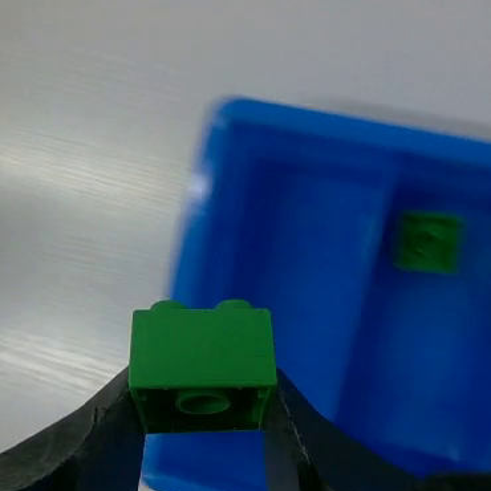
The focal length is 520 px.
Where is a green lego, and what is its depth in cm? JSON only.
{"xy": [202, 362], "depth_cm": 12.7}
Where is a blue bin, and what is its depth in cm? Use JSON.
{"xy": [429, 365], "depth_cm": 31.6}
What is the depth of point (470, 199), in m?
0.29
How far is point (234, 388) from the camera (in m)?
0.13
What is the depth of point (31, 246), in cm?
35.7
